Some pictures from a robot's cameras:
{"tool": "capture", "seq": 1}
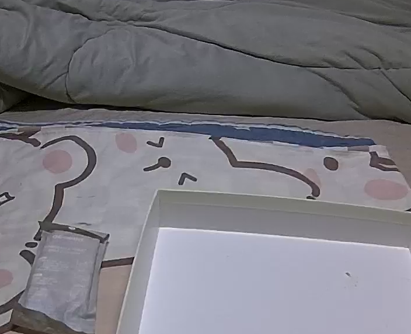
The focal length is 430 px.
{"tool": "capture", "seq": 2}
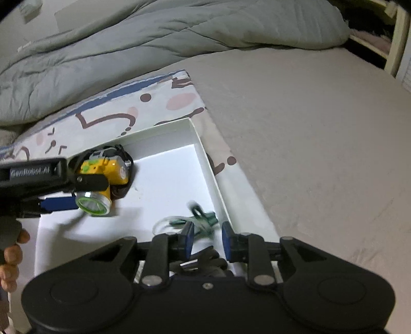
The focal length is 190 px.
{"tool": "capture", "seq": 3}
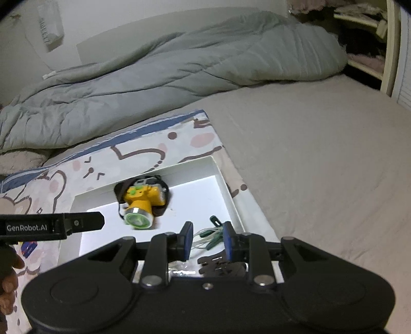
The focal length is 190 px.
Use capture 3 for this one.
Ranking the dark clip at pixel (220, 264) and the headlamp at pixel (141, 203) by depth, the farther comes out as the headlamp.
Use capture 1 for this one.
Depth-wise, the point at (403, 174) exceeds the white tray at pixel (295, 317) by 301 millimeters.
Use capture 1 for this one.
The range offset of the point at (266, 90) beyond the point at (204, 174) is 218 millimeters.
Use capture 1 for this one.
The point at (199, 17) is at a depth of 877 millimeters.
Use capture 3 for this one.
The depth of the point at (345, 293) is 40 millimeters.
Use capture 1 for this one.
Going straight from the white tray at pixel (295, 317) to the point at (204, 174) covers 260 millimeters.
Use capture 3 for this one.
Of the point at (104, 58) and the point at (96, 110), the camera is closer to the point at (96, 110).
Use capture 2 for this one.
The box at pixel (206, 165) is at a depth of 225 millimeters.
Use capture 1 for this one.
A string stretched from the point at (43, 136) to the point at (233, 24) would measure 452 millimeters.
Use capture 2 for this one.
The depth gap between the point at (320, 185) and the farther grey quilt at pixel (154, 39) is 223 millimeters.
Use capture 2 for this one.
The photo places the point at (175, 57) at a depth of 523 millimeters.
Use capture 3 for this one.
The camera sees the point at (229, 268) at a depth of 208 millimeters.
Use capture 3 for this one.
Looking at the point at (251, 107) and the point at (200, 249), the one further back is the point at (251, 107).
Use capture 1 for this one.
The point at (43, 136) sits 632 millimeters from the camera.
